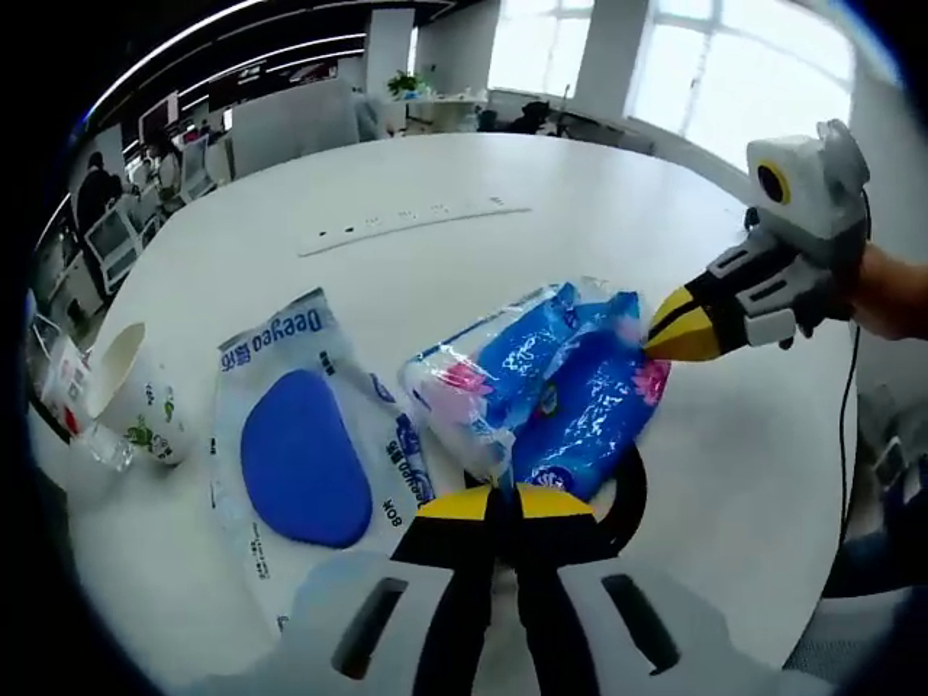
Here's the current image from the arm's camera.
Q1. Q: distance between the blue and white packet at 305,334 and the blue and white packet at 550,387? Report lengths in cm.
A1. ~16.5 cm

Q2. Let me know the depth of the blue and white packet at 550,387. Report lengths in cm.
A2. ~14.2 cm

